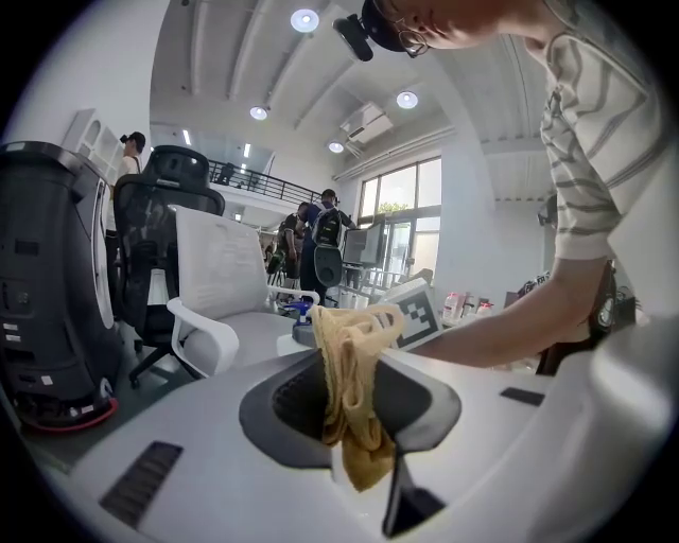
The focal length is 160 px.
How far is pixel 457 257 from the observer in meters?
3.206

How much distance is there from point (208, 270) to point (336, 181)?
7.003 m

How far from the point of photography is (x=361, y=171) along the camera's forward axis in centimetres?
550.2

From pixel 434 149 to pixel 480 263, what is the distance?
11.080 ft

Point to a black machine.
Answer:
[49,276]

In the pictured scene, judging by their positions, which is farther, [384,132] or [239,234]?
[384,132]

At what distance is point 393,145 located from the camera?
4.226 m

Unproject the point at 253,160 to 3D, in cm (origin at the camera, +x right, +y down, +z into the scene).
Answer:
(-337.0, -416.1, 489.3)

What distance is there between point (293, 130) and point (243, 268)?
265.48 inches

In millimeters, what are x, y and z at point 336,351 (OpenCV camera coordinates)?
(-3, 48, 89)

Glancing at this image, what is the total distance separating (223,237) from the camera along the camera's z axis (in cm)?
59.3

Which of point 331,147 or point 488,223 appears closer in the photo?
point 488,223

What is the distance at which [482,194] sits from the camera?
106.41 inches

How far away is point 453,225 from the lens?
3280 mm

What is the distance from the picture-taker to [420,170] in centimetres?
426.9

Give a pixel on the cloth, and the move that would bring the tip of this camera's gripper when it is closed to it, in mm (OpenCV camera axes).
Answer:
(353, 387), offset (-1, 17, -25)

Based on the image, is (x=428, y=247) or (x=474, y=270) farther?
(x=428, y=247)

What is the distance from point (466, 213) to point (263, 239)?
19.795ft

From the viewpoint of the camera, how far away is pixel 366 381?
0.082m
